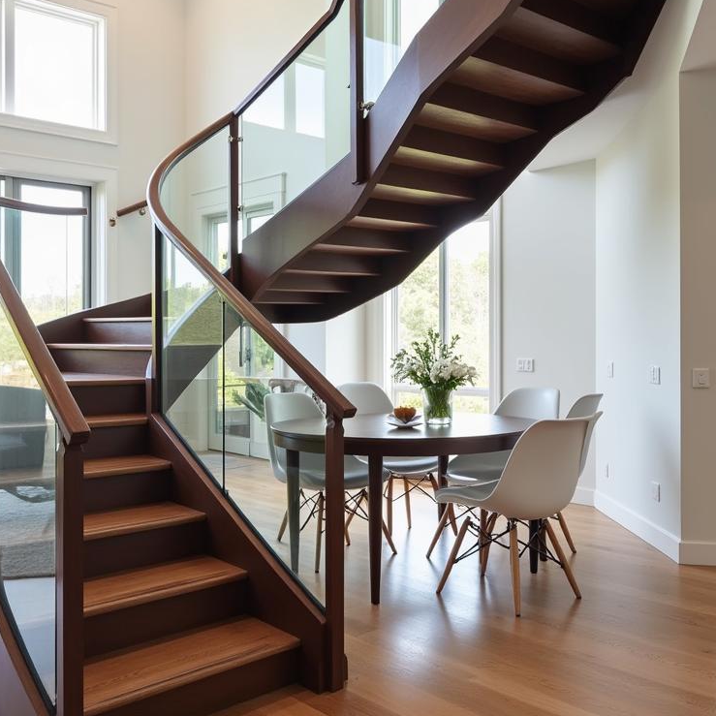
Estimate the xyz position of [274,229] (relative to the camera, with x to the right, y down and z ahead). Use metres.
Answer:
(-0.54, -0.83, 4.91)

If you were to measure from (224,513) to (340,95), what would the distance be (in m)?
2.63

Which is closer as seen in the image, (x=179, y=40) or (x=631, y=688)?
(x=631, y=688)

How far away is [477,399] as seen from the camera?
22.1 ft

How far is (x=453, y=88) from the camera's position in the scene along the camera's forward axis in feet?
13.0

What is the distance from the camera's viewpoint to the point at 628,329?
16.7ft

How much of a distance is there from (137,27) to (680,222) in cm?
649

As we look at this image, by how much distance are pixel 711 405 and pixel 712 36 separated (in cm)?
189

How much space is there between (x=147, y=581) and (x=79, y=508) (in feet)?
2.51

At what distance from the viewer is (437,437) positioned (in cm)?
346

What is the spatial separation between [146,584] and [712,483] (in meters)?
3.06

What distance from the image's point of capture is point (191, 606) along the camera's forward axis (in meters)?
2.80

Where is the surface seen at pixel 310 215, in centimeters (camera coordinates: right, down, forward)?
(-29, -86, 462)

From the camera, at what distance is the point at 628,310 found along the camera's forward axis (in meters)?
5.08

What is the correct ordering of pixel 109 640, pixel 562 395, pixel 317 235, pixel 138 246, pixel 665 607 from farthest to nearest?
pixel 138 246 > pixel 562 395 > pixel 317 235 > pixel 665 607 > pixel 109 640

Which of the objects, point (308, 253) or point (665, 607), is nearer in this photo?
point (665, 607)

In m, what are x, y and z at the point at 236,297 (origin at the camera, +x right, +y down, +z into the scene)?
(-0.48, -0.24, 3.01)

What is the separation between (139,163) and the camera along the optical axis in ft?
27.1

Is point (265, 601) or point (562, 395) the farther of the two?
point (562, 395)

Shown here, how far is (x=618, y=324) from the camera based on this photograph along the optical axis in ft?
17.4

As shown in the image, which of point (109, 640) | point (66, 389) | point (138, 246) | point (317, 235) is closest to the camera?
point (66, 389)

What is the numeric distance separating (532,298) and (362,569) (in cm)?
294

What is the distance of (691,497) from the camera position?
425 centimetres
